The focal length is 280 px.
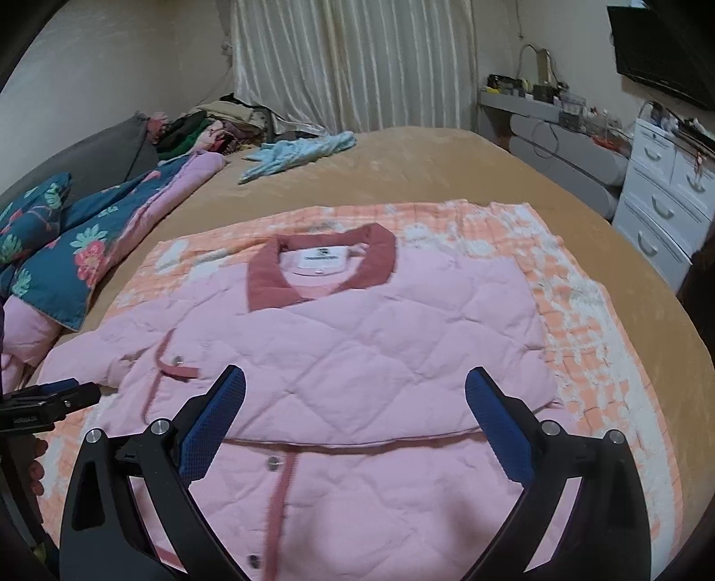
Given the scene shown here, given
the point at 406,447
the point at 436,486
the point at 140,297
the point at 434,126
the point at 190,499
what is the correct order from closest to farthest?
the point at 190,499, the point at 436,486, the point at 406,447, the point at 140,297, the point at 434,126

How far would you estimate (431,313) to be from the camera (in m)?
0.270

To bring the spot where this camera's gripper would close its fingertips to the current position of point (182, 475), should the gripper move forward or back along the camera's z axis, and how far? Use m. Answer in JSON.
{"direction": "back", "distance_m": 0.077}

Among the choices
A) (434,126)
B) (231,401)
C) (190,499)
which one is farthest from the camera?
(434,126)

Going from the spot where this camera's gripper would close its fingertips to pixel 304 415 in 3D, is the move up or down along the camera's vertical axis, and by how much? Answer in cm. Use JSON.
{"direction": "down", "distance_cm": 6.5}

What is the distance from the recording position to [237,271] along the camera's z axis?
1.403ft

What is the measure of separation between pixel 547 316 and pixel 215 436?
1.243 feet

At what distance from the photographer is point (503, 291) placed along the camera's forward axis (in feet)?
0.895

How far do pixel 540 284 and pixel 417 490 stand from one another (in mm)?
330

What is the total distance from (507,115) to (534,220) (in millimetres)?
2148

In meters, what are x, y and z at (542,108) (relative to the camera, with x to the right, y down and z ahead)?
(1.321, -1.306, 1.263)

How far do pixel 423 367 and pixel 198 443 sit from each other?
7.57 inches

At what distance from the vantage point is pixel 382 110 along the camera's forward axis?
2.132m

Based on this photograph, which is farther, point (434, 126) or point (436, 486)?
point (434, 126)

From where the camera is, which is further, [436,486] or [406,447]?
[406,447]

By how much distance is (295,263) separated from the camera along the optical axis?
433mm

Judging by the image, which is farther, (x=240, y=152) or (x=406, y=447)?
(x=240, y=152)

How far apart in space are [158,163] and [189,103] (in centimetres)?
108.0

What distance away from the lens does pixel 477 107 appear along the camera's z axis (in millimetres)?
2014

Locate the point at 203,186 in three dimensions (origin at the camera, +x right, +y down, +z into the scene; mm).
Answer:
(-696, -488, 1047)

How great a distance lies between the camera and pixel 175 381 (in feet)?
0.839

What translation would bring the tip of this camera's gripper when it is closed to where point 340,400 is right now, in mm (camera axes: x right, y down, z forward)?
(-13, 51, 83)

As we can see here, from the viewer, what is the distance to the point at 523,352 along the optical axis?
0.219 metres

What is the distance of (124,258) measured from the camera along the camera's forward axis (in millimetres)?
653

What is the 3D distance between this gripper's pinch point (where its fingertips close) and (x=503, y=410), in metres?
0.072

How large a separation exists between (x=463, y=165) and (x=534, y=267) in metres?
0.547

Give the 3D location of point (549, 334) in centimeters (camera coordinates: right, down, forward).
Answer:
(24.3, 5.2, 27.9)
